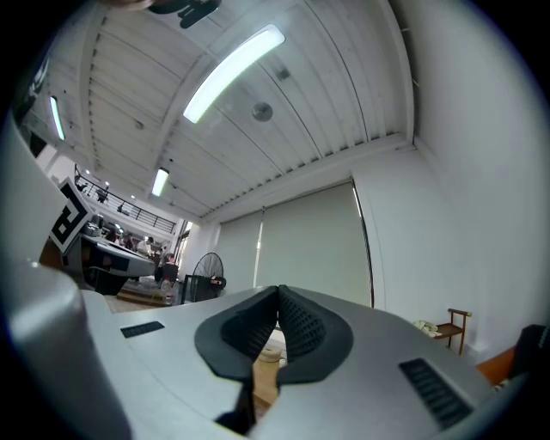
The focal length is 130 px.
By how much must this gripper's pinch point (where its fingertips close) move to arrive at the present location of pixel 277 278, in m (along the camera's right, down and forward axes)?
(-0.020, 0.942, 1.928)

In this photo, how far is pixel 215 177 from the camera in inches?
103.38

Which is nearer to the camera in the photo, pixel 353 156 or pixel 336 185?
pixel 353 156

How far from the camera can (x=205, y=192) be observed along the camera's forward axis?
313.8 cm

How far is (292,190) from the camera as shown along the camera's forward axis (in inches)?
96.20

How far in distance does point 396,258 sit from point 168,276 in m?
5.691

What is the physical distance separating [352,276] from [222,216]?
3565 millimetres

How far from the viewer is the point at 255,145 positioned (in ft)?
6.382

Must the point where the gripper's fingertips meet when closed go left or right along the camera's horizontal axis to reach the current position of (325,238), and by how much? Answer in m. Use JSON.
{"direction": "right", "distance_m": 0.688}

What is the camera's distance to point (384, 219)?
1.262m

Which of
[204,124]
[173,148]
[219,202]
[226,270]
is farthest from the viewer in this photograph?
[219,202]

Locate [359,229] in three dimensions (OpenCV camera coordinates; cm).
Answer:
(108.7, 14.2, 159.2)

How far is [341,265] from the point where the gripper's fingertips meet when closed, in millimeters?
1751

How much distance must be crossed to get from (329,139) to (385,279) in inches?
79.06

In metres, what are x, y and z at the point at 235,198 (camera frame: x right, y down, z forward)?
(-1.127, -0.514, 3.318)

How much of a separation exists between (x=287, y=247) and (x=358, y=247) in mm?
1111

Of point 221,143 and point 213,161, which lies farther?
point 213,161

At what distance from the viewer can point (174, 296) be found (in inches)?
104.38

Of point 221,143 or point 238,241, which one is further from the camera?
point 238,241

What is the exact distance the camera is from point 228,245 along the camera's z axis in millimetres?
3290

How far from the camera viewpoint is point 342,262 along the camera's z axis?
5.107 feet

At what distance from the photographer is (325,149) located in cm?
193.9

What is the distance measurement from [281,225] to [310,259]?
2.868ft

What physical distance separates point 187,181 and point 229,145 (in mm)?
1622

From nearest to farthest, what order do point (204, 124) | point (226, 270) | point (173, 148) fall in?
point (204, 124), point (173, 148), point (226, 270)

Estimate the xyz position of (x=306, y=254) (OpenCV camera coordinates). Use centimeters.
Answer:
(41.7, 55.0, 191.1)

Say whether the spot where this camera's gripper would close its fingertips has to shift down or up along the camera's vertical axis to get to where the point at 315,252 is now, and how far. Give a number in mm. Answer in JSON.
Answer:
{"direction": "down", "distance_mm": 441}
